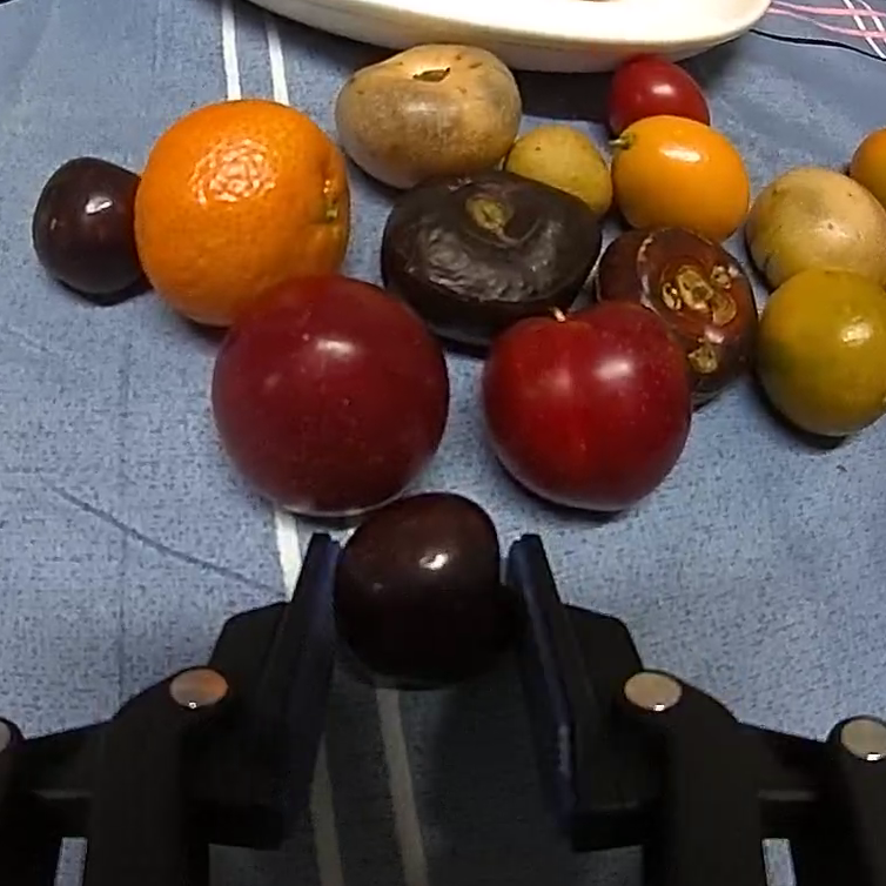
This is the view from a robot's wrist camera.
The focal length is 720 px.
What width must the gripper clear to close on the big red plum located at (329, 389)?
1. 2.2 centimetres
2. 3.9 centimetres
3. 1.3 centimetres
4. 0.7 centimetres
2
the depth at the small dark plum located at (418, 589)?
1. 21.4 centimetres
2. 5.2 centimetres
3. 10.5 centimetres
3
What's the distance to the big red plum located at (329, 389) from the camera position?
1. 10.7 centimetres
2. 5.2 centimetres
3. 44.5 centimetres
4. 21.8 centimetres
1
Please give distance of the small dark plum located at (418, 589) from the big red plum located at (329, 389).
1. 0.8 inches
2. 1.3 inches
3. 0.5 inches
2
